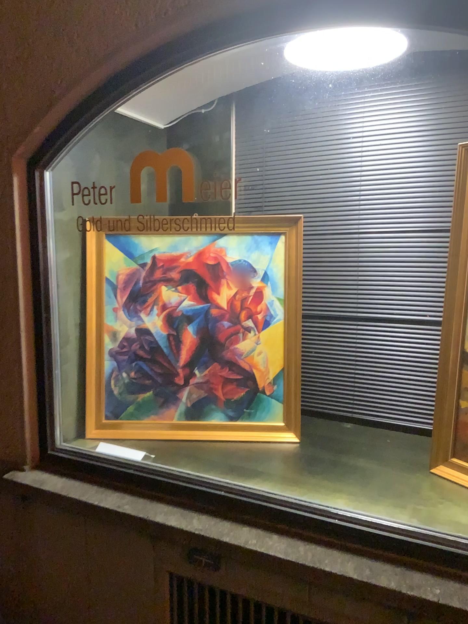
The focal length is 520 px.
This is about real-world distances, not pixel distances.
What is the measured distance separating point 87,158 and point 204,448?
126 centimetres

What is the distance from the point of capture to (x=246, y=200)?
2289 mm

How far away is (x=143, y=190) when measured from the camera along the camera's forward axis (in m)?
2.09

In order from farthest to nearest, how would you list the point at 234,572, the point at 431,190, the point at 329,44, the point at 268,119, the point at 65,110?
1. the point at 268,119
2. the point at 329,44
3. the point at 65,110
4. the point at 234,572
5. the point at 431,190

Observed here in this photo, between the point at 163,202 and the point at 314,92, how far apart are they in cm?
75

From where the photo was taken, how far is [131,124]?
2.34m

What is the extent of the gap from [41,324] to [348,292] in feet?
3.64

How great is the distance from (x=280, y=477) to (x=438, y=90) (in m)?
1.33

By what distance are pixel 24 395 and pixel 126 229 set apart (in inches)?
28.6

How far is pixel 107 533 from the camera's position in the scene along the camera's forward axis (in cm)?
178

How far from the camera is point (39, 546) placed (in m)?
1.95

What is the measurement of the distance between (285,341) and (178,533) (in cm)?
67

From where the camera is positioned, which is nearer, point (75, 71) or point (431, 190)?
point (431, 190)

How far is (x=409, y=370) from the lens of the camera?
4.47 ft

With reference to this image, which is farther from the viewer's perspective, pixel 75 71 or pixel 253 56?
pixel 253 56

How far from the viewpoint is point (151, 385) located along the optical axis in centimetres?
217

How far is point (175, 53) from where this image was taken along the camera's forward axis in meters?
1.52

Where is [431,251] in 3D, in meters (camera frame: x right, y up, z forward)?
(0.49, 0.13, 1.30)

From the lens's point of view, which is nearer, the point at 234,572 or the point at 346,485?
the point at 234,572

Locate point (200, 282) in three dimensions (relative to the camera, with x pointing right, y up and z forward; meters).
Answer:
(-0.14, 0.09, 2.16)

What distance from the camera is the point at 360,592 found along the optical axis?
1.35 metres

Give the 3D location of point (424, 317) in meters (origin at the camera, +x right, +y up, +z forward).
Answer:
(0.48, -0.03, 1.32)

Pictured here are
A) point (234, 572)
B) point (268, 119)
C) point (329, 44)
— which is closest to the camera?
point (234, 572)
